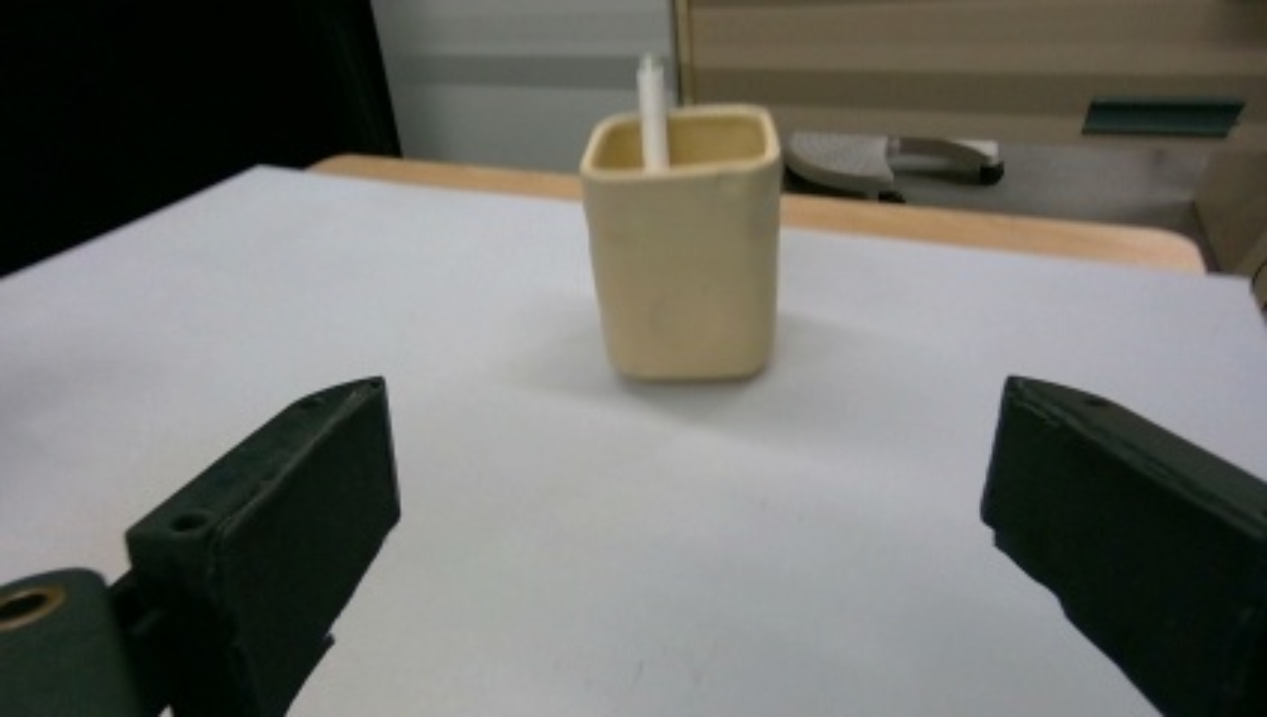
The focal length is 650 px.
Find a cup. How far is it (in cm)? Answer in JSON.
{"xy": [682, 219], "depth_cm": 25.9}
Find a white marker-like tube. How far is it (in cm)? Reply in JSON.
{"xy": [649, 70], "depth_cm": 29.5}
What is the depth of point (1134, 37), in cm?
110.8
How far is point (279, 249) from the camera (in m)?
0.507
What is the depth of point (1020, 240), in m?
0.433
